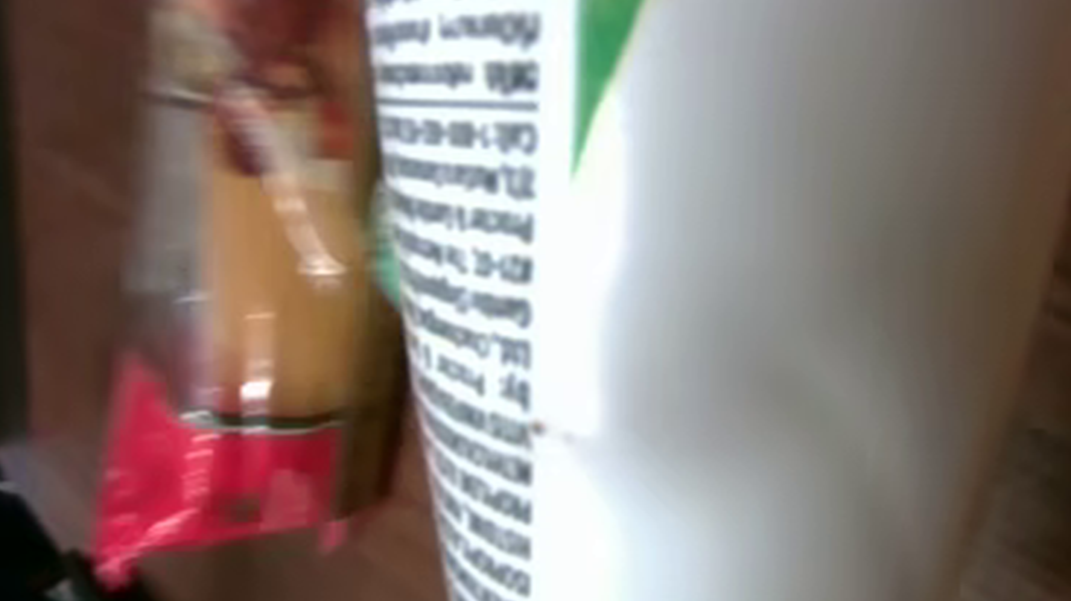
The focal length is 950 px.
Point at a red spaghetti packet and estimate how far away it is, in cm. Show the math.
Pixel: (208, 482)
Opposite edges: (107, 469), (330, 501)
Apparent size = √((330 - 107)² + (501 - 469)²) = 225 px
Actual size ≈ 6.2 cm
Distance from the camera = focal length · actual size / apparent size = 950 · 6.2 / 225 = 26.2 cm
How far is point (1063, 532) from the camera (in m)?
0.151
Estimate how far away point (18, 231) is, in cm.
47.1
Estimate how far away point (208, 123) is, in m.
0.202
